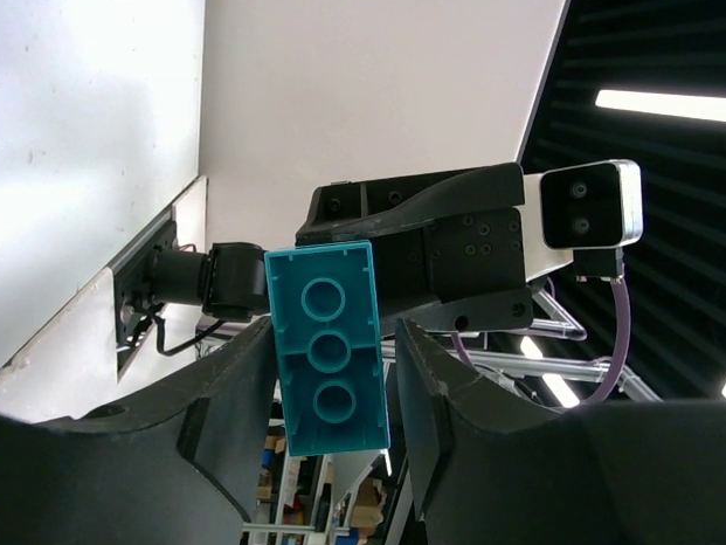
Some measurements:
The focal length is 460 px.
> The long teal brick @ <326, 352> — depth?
I'd say 145 mm.
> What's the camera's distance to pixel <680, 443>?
Its depth is about 32 mm.
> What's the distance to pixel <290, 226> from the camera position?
Somewhere near 824 mm.
